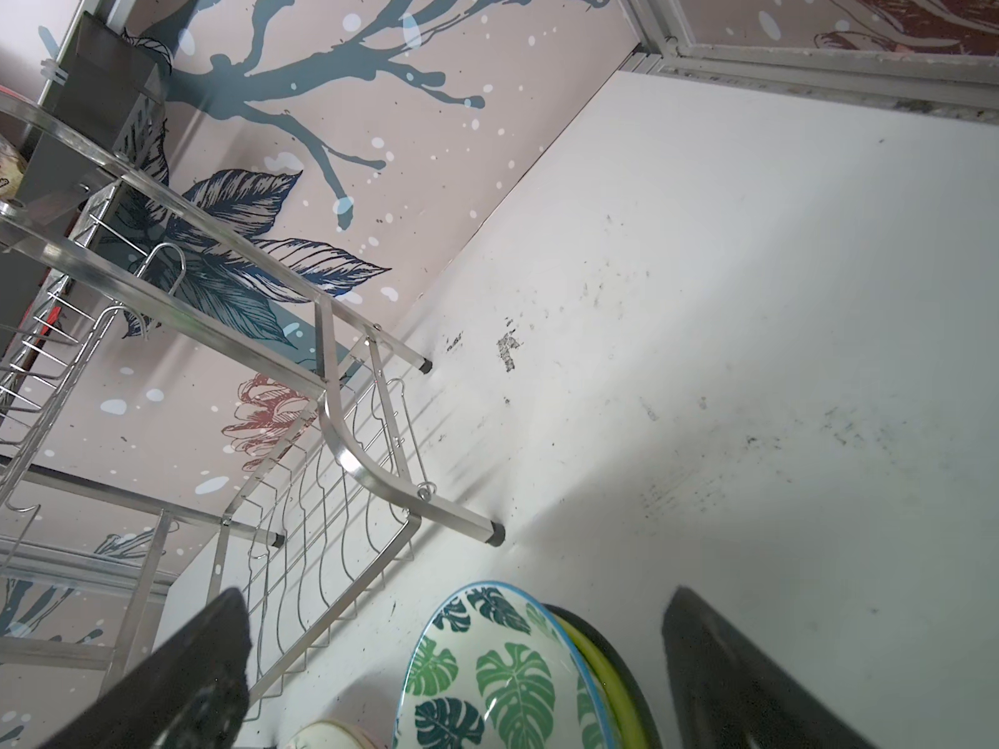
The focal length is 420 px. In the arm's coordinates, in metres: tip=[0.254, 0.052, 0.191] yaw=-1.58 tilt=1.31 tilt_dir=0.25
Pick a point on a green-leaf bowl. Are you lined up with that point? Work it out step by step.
Green-leaf bowl: pixel (496, 675)
Where the gripper would land if lowered straight down: (726, 691)
Offset right in the image ≈ -0.092 m
Offset up in the image ≈ 0.009 m
Image right, in the arm's axes = (cos(yaw), sin(yaw)) = (cos(-1.58), sin(-1.58)) = (-0.009, -1.000)
Image up, in the arm's axes = (-sin(yaw), cos(yaw)) = (1.000, -0.009)
Move = offset right × image right + offset up × image up = -0.092 × (-0.009, -1.000) + 0.009 × (1.000, -0.009) = (0.010, 0.092) m
Goal = tip + move = (0.254, 0.052) + (0.010, 0.092) = (0.264, 0.144) m
Length of the move = √(0.010² + 0.092²) = 0.093 m
Lined up (within 0.02 m)? 0.093 ≥ 0.02, so no
